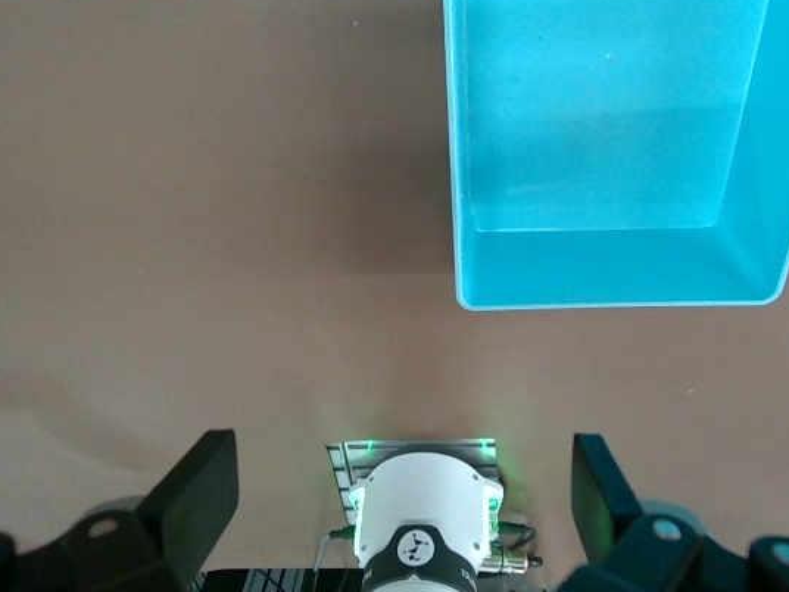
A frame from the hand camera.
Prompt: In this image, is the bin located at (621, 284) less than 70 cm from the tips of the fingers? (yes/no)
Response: Yes

